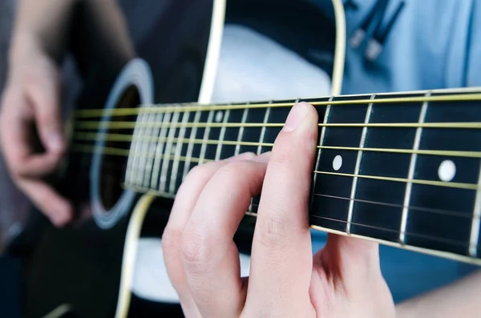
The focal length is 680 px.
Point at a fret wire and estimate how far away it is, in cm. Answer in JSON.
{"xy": [412, 174], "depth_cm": 23.1}
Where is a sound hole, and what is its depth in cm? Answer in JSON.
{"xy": [111, 160], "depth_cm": 43.6}
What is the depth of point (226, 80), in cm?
35.3
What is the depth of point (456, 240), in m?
0.22
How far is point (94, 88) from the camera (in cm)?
48.7
